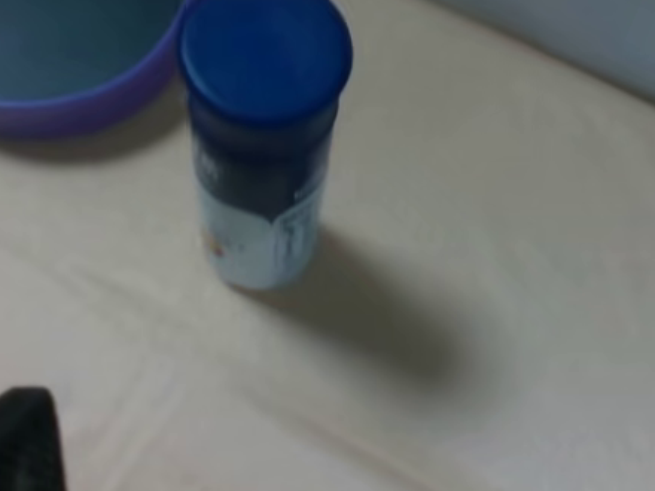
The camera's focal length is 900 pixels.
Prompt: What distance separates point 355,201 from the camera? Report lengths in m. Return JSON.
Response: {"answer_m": 0.421}

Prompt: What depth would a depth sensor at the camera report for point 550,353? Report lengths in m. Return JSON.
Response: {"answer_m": 0.408}

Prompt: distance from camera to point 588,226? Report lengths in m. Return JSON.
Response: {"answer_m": 0.429}

